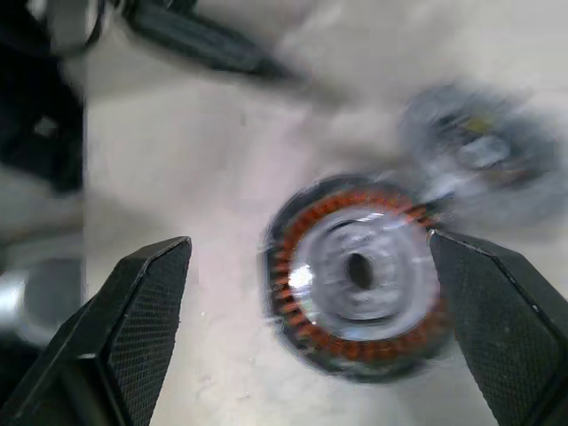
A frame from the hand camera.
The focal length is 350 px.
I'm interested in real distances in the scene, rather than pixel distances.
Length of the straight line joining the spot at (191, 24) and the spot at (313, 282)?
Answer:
about 12.5 centimeters
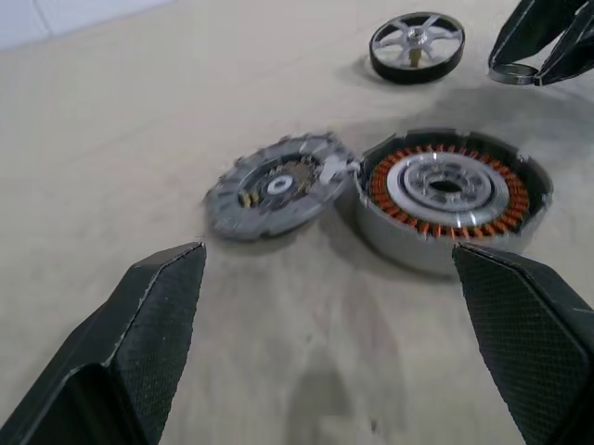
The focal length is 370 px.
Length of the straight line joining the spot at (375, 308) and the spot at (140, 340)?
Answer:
about 12.2 centimeters
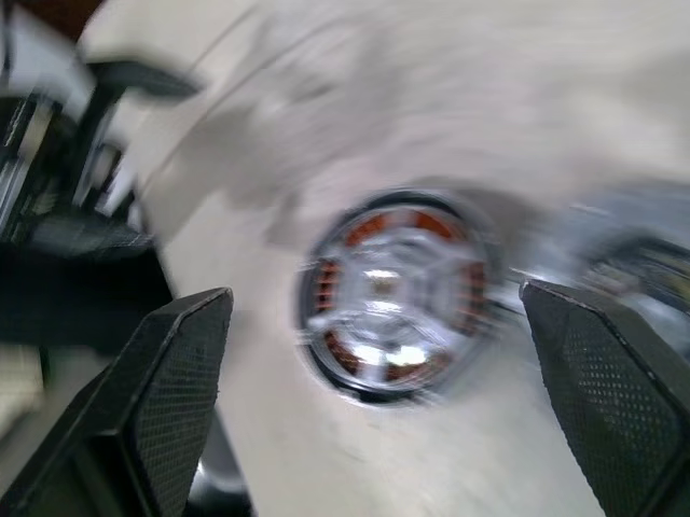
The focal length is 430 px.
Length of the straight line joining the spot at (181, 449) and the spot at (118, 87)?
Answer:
about 20.2 centimeters
